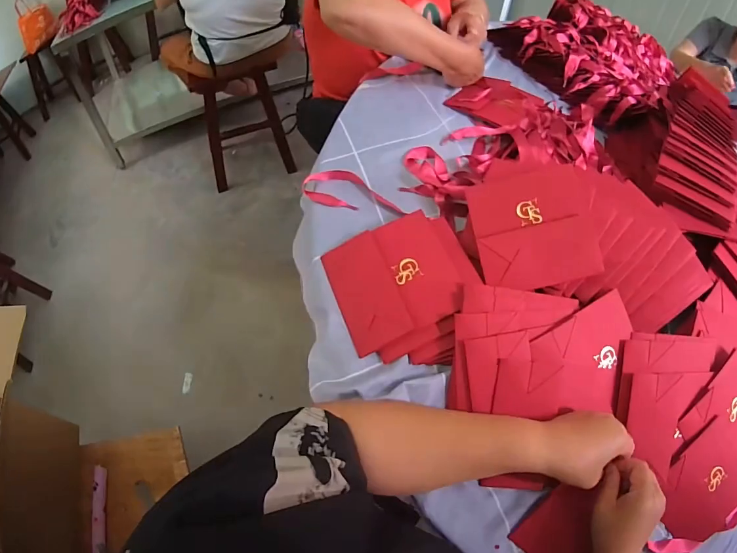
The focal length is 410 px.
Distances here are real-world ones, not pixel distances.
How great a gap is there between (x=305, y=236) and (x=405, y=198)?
146mm

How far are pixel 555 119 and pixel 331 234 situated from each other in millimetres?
429

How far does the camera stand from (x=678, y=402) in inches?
14.32

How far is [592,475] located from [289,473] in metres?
0.289

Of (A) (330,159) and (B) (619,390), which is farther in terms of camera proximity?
(A) (330,159)

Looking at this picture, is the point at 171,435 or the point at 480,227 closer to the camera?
the point at 480,227

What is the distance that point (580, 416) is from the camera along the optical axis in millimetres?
341

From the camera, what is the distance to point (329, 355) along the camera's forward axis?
45.3cm

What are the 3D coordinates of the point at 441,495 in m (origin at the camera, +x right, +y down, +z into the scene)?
(0.072, 0.227, 0.370)

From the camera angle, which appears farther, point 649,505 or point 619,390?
point 619,390

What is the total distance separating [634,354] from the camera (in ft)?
1.292

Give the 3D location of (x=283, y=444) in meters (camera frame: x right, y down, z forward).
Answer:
(-0.063, 0.122, 0.272)

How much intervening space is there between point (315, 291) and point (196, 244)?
116.2 cm

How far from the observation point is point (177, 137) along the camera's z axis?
7.124ft

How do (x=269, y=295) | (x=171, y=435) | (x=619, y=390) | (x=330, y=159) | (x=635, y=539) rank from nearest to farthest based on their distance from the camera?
1. (x=635, y=539)
2. (x=619, y=390)
3. (x=330, y=159)
4. (x=171, y=435)
5. (x=269, y=295)

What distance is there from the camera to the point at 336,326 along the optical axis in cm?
45.9

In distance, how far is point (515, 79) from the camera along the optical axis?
0.738 metres

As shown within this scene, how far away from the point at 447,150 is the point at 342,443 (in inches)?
18.50

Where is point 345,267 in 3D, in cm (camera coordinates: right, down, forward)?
(-2.8, -1.1, 48.6)

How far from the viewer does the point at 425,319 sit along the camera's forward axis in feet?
1.434

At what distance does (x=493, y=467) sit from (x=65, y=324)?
181.3cm

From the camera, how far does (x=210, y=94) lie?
133.9cm

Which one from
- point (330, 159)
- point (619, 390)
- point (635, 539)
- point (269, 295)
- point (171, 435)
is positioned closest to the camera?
point (635, 539)
